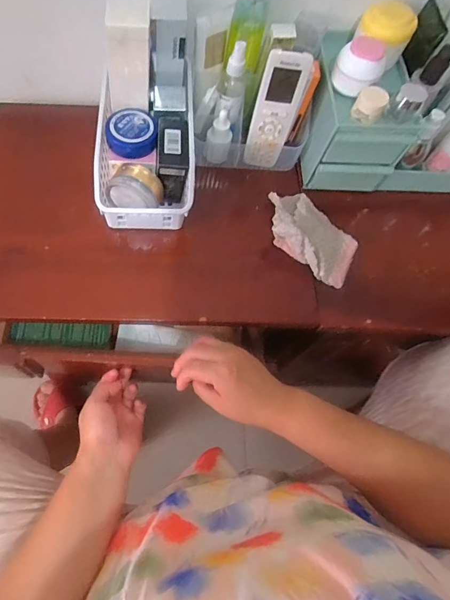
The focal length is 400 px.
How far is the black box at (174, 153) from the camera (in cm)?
53.4
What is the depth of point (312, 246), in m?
0.513
